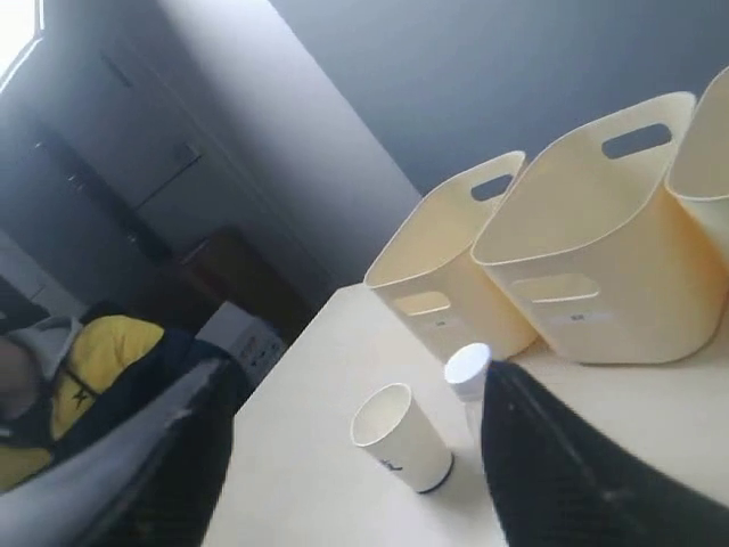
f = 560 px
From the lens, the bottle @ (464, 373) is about fifteen inches away.
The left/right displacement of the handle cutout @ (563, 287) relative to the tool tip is seven inches right.
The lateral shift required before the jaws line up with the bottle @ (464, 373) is three inches right.
